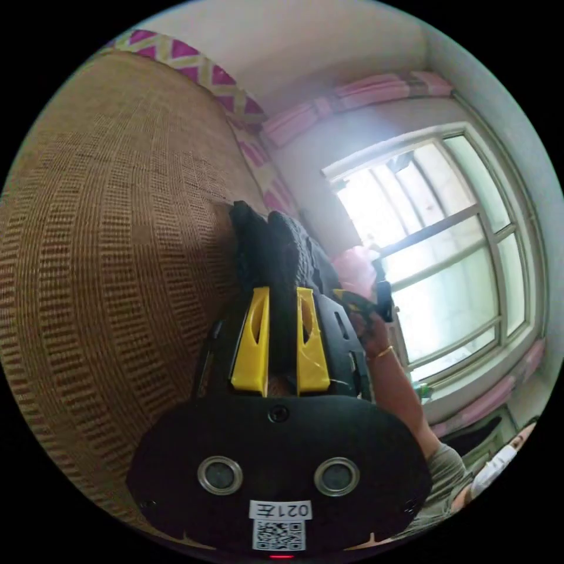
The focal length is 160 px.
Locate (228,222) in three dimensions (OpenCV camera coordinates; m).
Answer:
(-0.139, -0.162, 0.386)

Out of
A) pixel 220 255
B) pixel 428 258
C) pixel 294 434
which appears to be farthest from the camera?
pixel 428 258

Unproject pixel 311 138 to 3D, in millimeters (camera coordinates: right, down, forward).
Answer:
(279, -1487, 1259)

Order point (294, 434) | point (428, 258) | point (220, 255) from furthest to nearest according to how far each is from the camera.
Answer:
point (428, 258) > point (220, 255) > point (294, 434)

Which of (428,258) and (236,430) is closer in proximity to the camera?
(236,430)

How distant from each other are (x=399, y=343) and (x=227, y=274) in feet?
5.25

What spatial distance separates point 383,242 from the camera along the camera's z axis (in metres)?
1.31

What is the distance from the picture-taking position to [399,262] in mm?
1270

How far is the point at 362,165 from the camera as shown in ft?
4.03

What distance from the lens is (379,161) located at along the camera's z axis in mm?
1195

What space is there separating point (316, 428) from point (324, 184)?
5.377 ft

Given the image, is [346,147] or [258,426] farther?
[346,147]

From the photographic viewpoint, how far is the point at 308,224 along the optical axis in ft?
4.47

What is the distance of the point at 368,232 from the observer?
137.4cm

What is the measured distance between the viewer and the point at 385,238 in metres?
1.30

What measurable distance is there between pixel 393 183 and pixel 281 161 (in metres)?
1.14

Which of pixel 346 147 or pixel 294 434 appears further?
pixel 346 147

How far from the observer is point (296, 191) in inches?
55.04

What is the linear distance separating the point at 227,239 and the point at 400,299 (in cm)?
153.9

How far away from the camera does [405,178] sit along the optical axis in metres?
1.15

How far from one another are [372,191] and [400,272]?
2.701 feet

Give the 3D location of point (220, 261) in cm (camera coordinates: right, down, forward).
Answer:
(-12.4, -5.1, 30.9)

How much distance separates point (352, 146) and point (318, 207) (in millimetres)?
741
